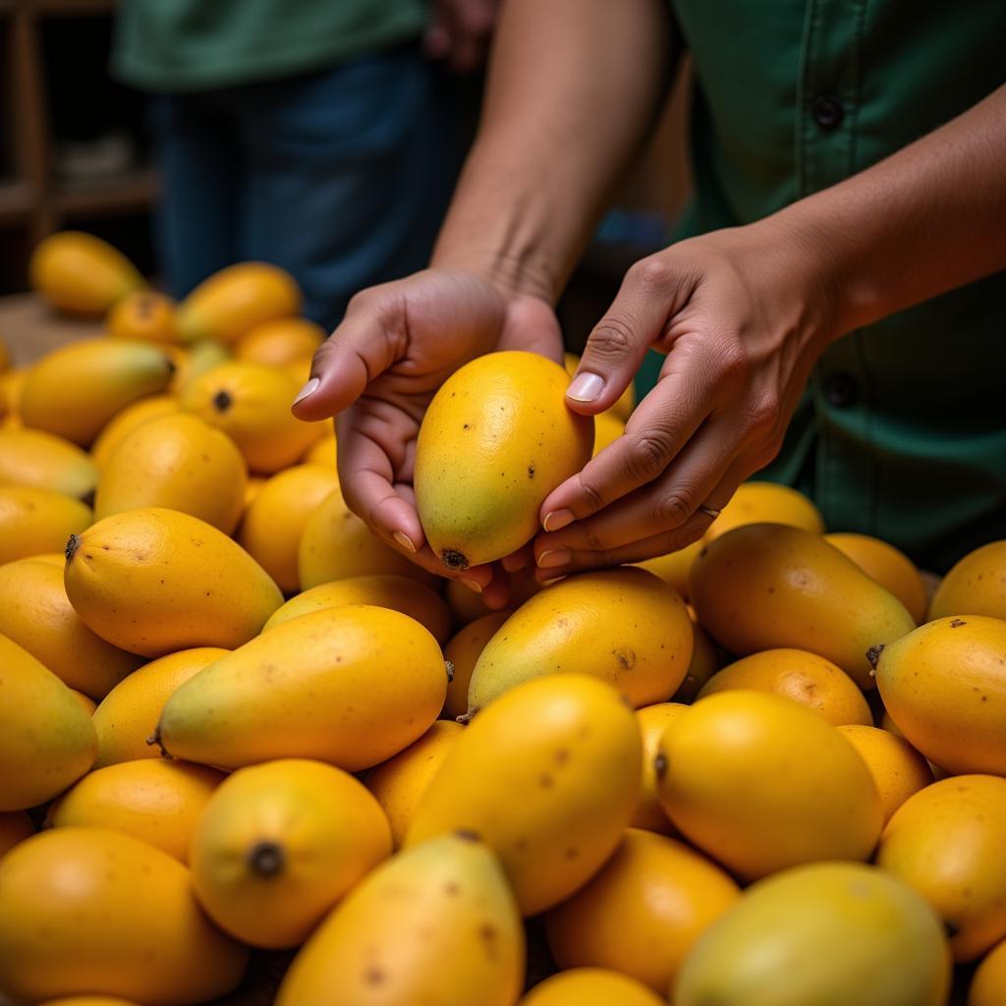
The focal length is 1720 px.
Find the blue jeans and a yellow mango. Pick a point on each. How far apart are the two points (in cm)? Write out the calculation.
Blue jeans: pixel (308, 175), depth: about 170.9 cm
Yellow mango: pixel (312, 694), depth: about 72.9 cm
Gap across the image: about 42.3 cm
Depth gap = 170.9 - 72.9 = 98.0 cm
Total distance = sqrt(gap across the image^2 + depth gap^2) = sqrt(42.3^2 + 98.0^2) = 106.7 cm
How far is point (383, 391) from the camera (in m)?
0.924
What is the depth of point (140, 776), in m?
0.742
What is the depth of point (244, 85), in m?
1.672
